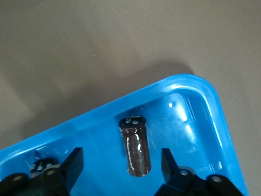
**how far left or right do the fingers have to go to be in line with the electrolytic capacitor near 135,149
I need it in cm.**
right by 1.4 centimeters

